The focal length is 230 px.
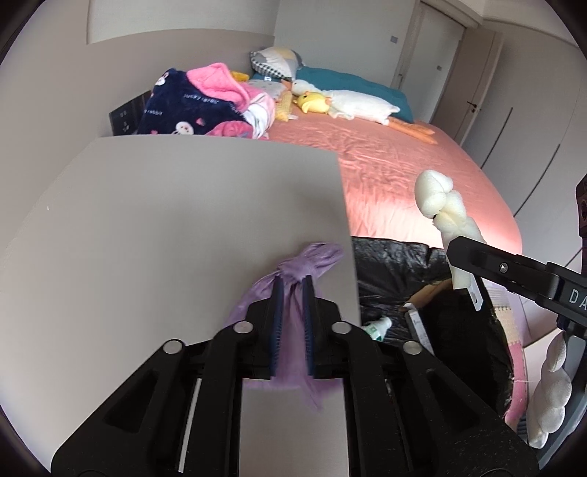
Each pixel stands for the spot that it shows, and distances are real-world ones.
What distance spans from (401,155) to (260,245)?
1160 mm

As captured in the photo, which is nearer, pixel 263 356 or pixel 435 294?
pixel 263 356

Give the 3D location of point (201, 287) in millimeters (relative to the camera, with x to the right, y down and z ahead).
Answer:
(-75, 44, 170)

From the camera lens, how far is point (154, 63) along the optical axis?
1.300 feet

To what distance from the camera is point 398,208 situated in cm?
80.0

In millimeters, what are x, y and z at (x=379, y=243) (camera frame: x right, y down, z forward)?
(142, 16, 363)

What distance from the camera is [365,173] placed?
0.89 m

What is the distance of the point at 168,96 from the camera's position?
1.288 feet

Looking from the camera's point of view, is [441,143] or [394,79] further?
[394,79]

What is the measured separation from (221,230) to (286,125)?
100.3cm

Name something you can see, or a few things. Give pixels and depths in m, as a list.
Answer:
- white goose plush (352, 103): 1.283 m
- yellow duck plush (312, 103): 1.209 m
- grey tabletop (183, 206): 0.225 m
- knotted purple plastic bag (306, 262): 0.194 m

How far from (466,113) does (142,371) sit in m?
3.06

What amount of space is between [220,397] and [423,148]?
62.30 inches

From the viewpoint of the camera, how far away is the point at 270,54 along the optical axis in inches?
52.03

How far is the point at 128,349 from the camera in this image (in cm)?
12.0

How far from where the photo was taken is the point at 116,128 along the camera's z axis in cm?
35.8

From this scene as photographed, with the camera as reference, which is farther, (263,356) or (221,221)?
(221,221)

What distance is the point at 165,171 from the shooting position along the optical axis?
260 millimetres
